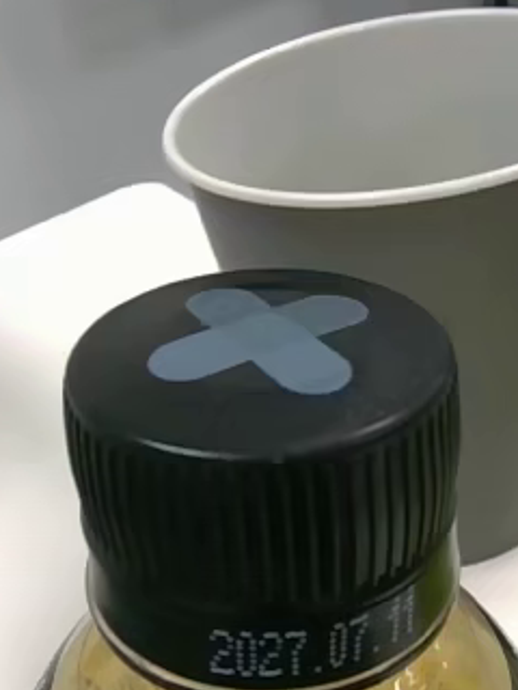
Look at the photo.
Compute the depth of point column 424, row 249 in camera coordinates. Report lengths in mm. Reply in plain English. The depth of point column 424, row 249 is 314 mm.
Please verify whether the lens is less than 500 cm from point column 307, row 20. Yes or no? Yes.
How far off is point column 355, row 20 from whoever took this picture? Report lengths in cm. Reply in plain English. The distance from the camera to point column 355, row 20 is 204.0 cm.
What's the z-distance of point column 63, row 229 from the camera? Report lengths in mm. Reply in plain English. From the viewpoint of this photo, point column 63, row 229 is 900 mm away.
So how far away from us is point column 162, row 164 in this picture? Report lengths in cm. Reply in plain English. Seen from the camera, point column 162, row 164 lies at a depth of 191.4 cm.
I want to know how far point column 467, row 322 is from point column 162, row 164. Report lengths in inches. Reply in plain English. The 3D distance between point column 467, row 322 and point column 162, row 164 comes to 64.8 in.
